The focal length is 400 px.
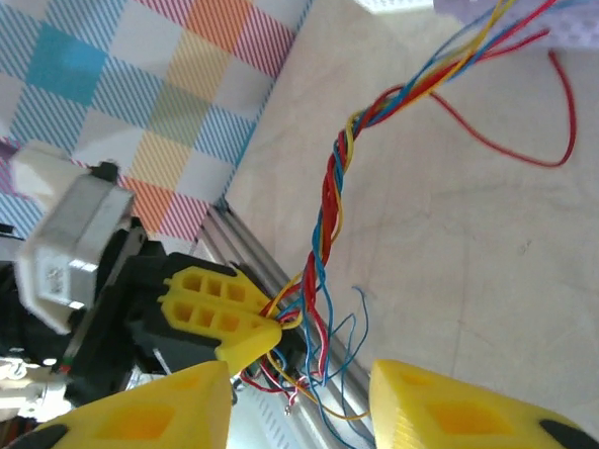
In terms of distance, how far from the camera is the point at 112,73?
0.609 meters

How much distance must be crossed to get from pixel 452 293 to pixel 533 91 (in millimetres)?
168

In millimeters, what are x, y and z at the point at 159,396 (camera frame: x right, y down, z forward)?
(-26, 32, 72)

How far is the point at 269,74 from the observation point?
0.722 meters

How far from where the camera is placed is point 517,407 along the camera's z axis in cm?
6.8

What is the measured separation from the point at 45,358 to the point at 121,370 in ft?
0.149

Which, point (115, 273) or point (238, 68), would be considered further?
point (238, 68)

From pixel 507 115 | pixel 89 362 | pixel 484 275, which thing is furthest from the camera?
pixel 507 115

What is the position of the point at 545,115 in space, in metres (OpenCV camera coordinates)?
(0.182, -0.080, 0.296)

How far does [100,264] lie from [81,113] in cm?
55.5

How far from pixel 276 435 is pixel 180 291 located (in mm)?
309

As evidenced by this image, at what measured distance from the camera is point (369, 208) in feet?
1.367

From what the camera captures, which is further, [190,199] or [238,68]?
[190,199]

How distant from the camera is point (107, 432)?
0.213 ft

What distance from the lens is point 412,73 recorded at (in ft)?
1.382

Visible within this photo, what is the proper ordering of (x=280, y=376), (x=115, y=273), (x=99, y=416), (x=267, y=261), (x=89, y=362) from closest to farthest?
(x=99, y=416), (x=89, y=362), (x=115, y=273), (x=280, y=376), (x=267, y=261)

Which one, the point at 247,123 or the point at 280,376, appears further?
the point at 247,123

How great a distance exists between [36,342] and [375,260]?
285 mm

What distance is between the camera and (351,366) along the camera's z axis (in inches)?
14.93

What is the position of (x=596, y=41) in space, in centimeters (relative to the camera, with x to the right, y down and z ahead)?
(19.7, -12.1, 26.7)

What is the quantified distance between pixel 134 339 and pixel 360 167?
0.315 metres

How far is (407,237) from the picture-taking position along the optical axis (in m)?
0.368

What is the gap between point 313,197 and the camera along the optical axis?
504mm
